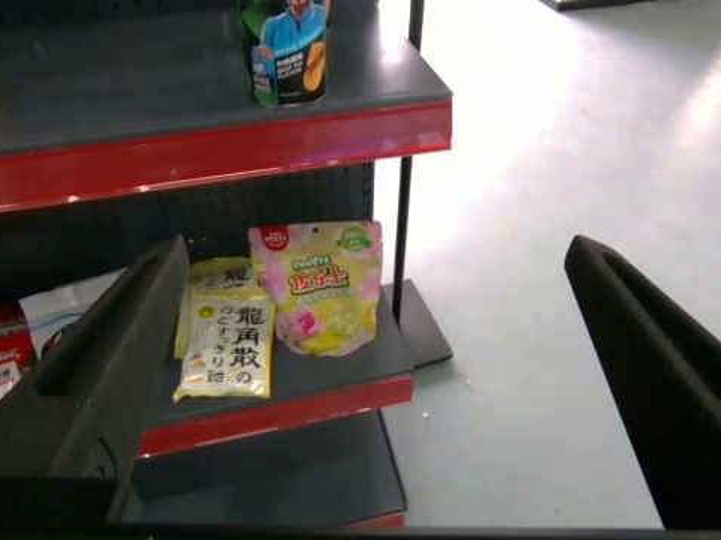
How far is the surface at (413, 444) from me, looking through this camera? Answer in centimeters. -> 127.8 centimeters
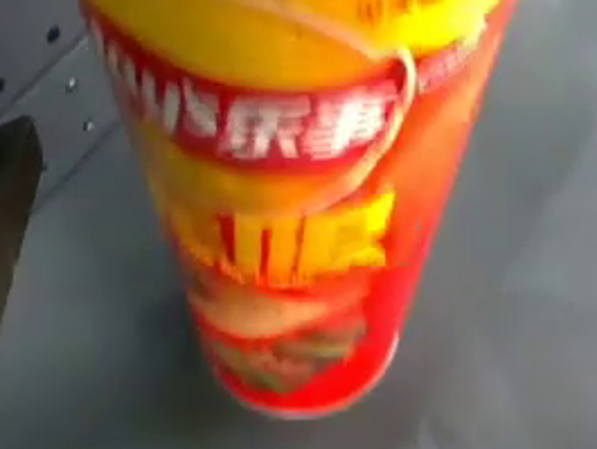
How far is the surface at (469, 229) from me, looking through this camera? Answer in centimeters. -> 27.4 centimeters
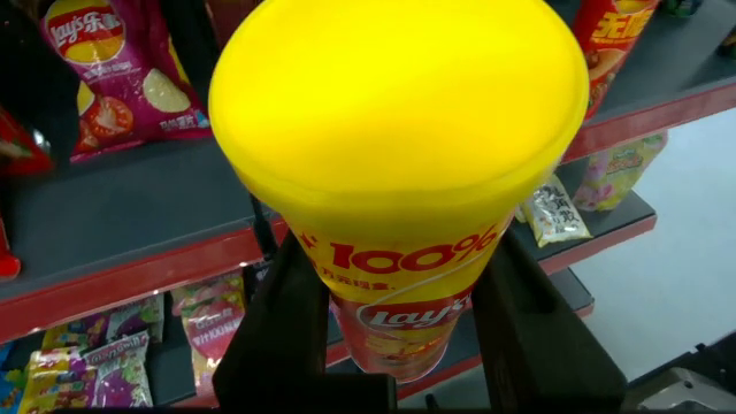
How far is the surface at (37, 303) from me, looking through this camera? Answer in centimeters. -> 34.7 centimeters
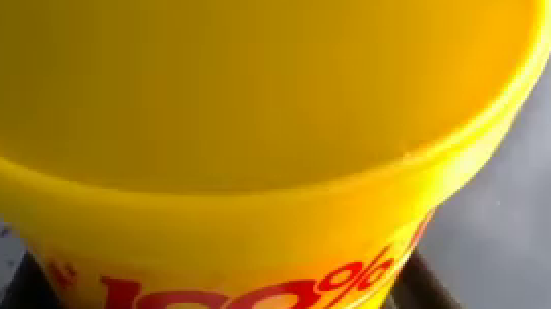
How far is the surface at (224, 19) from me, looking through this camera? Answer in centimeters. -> 6.1 centimeters
